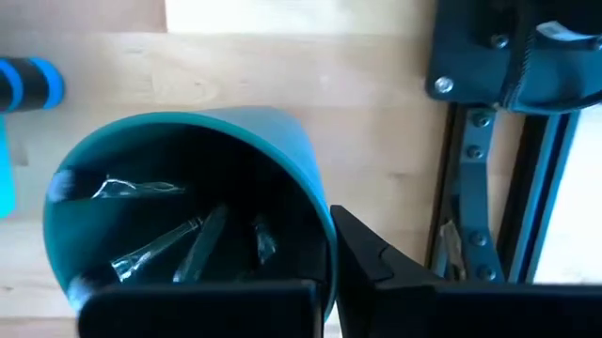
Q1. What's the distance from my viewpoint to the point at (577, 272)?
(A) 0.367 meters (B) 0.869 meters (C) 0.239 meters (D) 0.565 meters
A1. C

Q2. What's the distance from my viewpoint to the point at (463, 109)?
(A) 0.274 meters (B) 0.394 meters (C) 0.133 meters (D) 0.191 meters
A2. D

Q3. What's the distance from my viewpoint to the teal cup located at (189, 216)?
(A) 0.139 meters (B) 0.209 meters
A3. A

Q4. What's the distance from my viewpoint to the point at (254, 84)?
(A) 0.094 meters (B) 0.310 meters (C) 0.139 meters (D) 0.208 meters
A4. D

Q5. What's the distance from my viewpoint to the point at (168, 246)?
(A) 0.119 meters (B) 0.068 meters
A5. A

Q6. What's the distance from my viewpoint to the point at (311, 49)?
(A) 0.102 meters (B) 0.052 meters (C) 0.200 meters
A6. C

